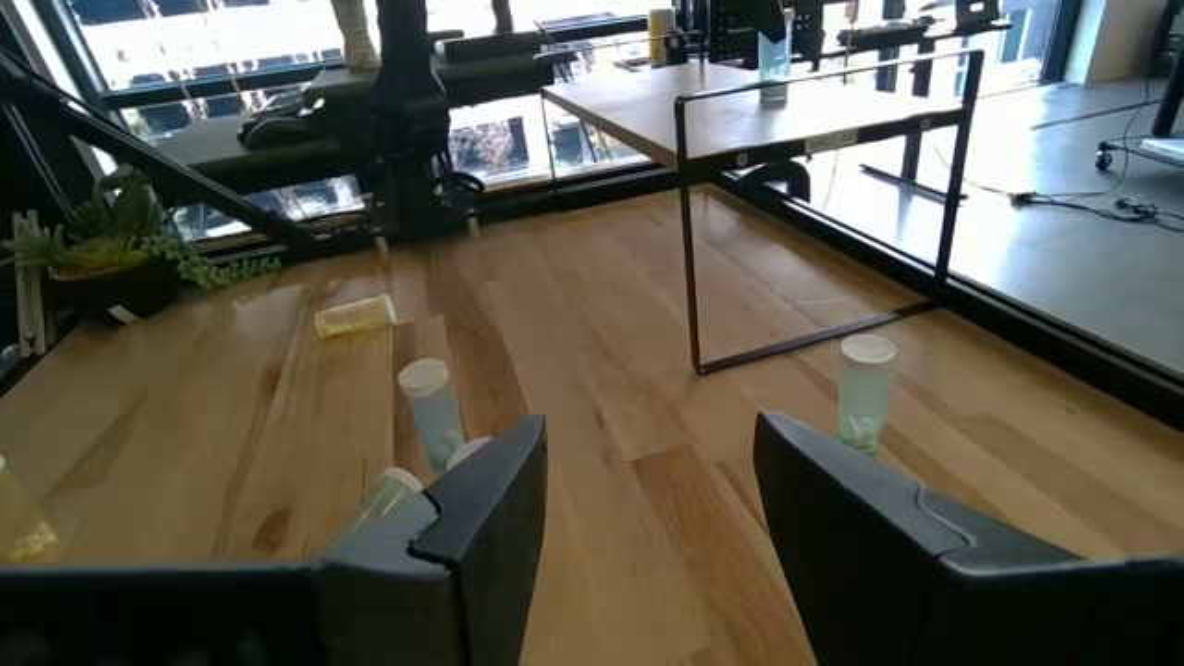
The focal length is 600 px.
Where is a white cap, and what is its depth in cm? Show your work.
Pixel: (426, 372)
Edges: (399, 385), (447, 370)
Span in pixels = √((447 − 399)² + (385 − 370)²) = 50 px
Real span ≈ 2.7 cm
Distance = focal length × real span / span in pixels = 600 × 2.7 / 50 = 32.4 cm
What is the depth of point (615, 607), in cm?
26.4
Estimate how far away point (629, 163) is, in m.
0.812
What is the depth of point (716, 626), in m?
0.251
